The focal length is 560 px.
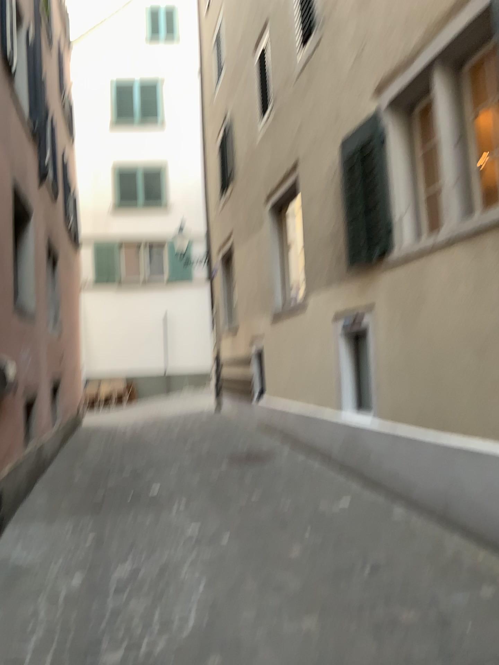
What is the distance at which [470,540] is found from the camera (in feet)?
13.2

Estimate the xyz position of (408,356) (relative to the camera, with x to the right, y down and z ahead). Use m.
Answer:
(1.41, 0.23, 5.00)

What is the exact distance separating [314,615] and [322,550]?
0.92 meters

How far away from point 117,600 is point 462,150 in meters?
4.14

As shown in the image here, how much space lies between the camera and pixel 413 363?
16.1 feet

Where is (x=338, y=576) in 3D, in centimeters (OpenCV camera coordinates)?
(55, 155, 351)

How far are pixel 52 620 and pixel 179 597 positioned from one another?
2.38 feet

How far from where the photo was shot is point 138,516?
4953 mm

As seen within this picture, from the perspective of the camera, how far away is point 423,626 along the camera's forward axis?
2887mm

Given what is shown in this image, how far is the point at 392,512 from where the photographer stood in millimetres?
4742

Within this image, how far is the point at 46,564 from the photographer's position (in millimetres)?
3957

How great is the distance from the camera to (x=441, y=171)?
15.0ft

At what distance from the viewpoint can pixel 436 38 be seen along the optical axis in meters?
4.32

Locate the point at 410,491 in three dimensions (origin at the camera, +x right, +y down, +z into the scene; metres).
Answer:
(1.40, 1.41, 4.89)

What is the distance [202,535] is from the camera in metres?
4.42
